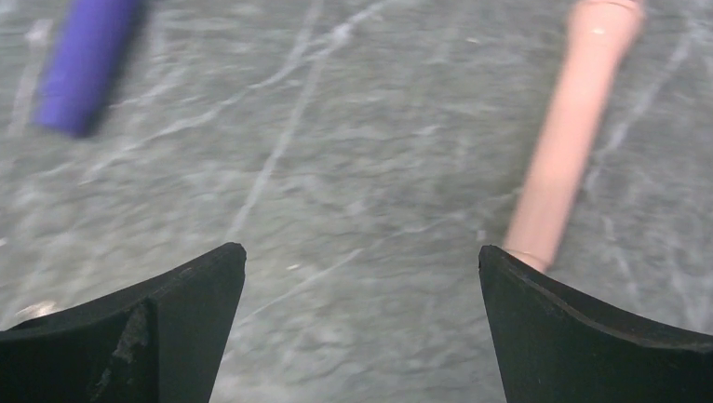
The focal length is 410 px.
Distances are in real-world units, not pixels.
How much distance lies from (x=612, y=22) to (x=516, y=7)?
0.077m

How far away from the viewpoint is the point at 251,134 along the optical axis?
297 millimetres

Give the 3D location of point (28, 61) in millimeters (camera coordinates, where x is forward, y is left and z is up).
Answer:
(316, 248, 106)

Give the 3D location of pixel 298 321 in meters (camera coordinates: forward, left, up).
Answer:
(0.264, 0.038, -0.078)

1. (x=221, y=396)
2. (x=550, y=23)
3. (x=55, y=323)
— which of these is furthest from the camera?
(x=550, y=23)

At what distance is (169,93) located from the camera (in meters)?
0.306

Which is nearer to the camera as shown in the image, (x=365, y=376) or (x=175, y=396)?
(x=175, y=396)

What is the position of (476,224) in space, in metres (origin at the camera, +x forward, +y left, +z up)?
(0.276, -0.083, -0.016)

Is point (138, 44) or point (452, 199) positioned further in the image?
point (138, 44)

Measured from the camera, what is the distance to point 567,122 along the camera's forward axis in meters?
0.260

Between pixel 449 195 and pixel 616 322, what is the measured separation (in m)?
0.207

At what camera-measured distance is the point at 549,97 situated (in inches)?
11.74

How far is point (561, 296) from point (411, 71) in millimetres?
245

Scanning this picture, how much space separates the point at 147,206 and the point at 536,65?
0.304m

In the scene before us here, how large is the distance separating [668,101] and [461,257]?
20.4cm

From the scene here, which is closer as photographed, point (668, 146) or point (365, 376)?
point (365, 376)

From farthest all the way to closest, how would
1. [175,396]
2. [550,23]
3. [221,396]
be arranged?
1. [550,23]
2. [221,396]
3. [175,396]

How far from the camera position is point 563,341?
3.19 inches

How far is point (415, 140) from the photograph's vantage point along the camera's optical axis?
29.2 centimetres

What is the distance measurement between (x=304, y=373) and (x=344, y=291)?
5.7cm

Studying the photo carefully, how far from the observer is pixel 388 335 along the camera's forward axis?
0.261 meters

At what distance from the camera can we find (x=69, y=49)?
284mm

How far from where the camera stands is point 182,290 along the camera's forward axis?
105 mm
